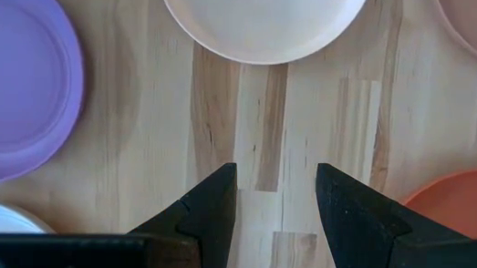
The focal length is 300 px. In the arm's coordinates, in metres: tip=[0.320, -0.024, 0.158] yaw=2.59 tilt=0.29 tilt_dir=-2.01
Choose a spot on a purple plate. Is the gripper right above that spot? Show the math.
Purple plate: pixel (21, 67)
Where the gripper would land: (271, 134)
Offset right in the image ≈ -0.231 m
Offset up in the image ≈ 0.064 m
Image right, in the arm's axes = (cos(yaw), sin(yaw)) = (cos(2.59), sin(2.59)) = (-0.852, 0.524)
Image up, in the arm's axes = (-sin(yaw), cos(yaw)) = (-0.524, -0.852)
Move = offset right × image right + offset up × image up = -0.231 × (-0.852, 0.524) + 0.064 × (-0.524, -0.852) = (0.163, -0.176) m
New position = tip + move = (0.320, -0.024) + (0.163, -0.176) = (0.483, -0.200) m
Length of the move = √(0.163² + (-0.176)²) = 0.240 m
Lined up (within 0.02 m)? 0.240 ≥ 0.02, so no
